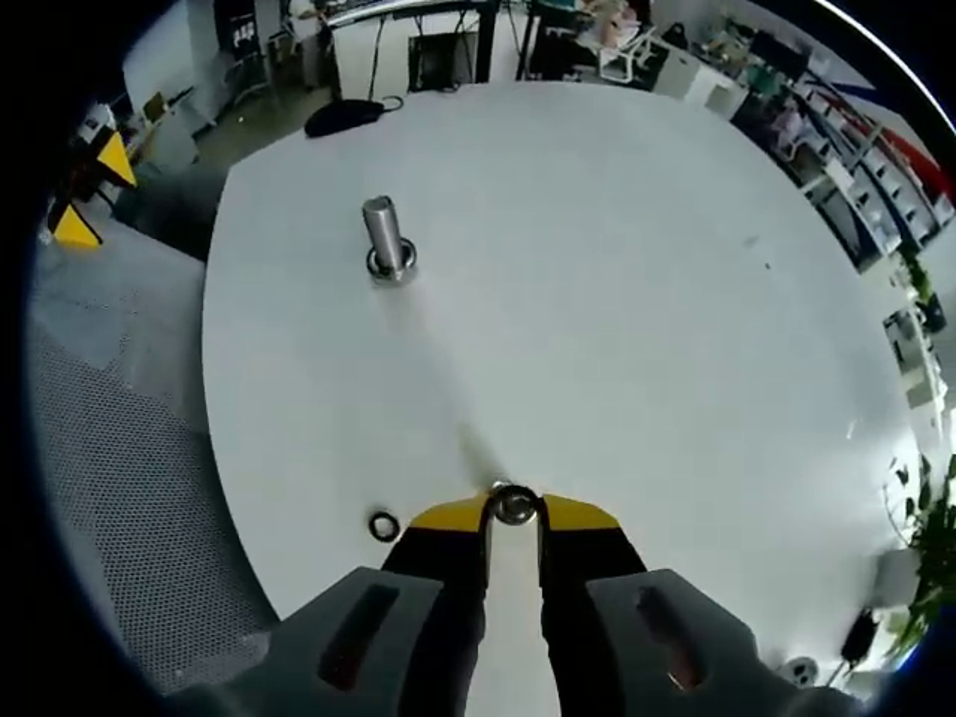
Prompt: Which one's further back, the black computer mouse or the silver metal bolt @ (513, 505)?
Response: black computer mouse

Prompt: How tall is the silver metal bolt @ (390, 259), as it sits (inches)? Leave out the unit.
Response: 2.6

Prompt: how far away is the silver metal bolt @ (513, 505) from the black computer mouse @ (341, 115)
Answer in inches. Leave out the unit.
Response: 18.7

